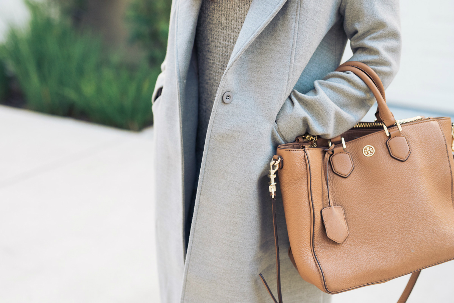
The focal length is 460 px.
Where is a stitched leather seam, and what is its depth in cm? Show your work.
Pixel: (314, 230)
Edge pixels: (304, 150), (327, 290)
Size in the image = sqrt((327 - 304)^2 + (290 - 150)^2) = 142 px
Real size: about 24.6 cm
Depth = focal length * real size / size in the image = 460 * 24.6 / 142 = 79.7 cm
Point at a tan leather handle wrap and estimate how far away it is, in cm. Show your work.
Pixel: (372, 86)
Edge pixels: (352, 61), (394, 122)
Size in the image = sqrt((394 - 352)^2 + (122 - 61)^2) = 74 px
Real size: about 13.6 cm
Depth = focal length * real size / size in the image = 460 * 13.6 / 74 = 84.5 cm
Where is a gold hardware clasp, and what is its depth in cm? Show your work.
Pixel: (273, 175)
Edge pixels: (271, 198), (275, 160)
Size in the image = sqrt((275 - 271)^2 + (198 - 160)^2) = 38 px
Real size: about 6.8 cm
Depth = focal length * real size / size in the image = 460 * 6.8 / 38 = 82.3 cm
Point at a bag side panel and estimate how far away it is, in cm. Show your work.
Pixel: (298, 212)
Edge pixels: (289, 149), (311, 283)
Size in the image = sqrt((311 - 289)^2 + (283 - 149)^2) = 136 px
Real size: about 23.5 cm
Depth = focal length * real size / size in the image = 460 * 23.5 / 136 = 79.5 cm
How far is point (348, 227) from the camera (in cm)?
80.8
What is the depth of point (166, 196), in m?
1.042
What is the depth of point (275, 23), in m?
0.830
